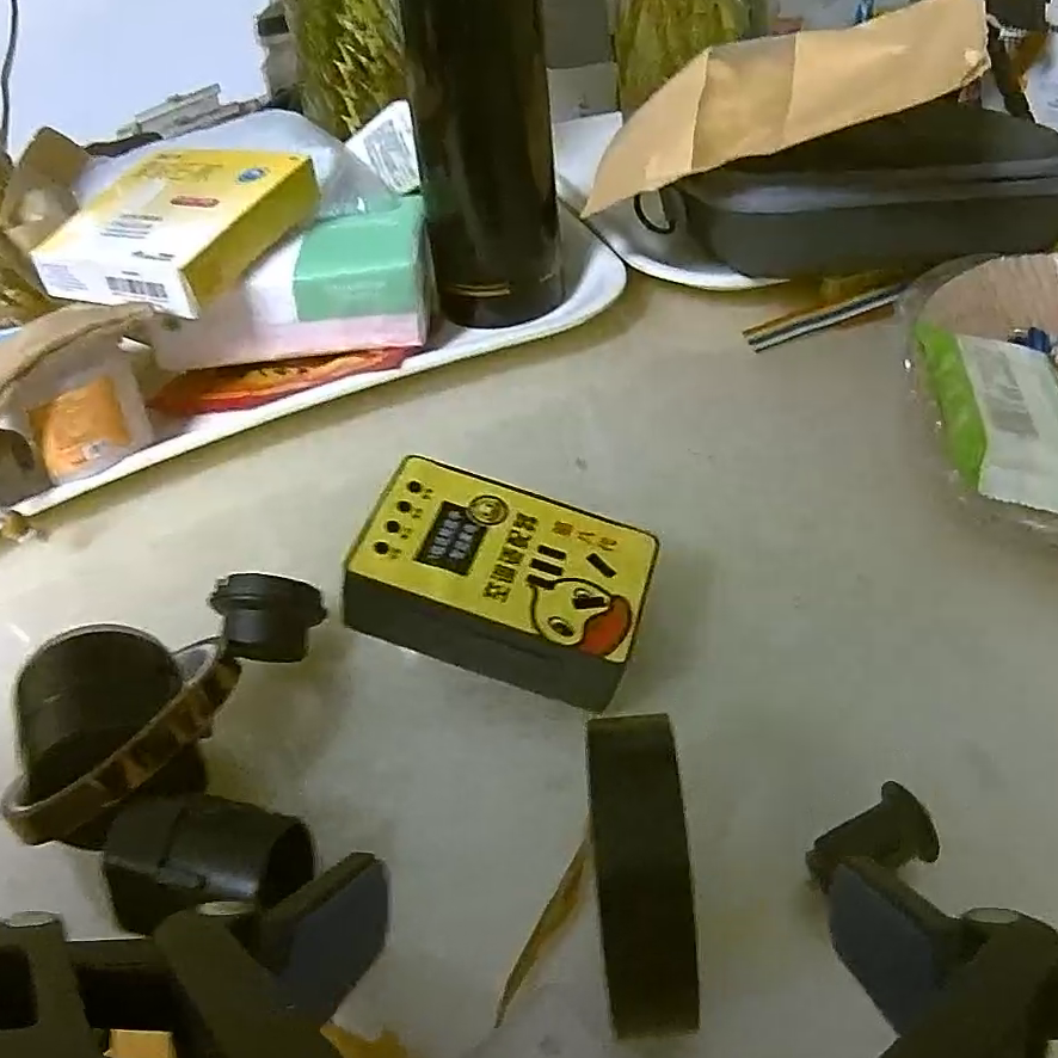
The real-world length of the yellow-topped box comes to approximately 86 mm.
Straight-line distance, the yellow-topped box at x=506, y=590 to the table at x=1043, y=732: 169 mm.
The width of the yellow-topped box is 59 mm.
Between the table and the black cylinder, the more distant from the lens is the table.
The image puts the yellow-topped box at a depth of 255 mm.
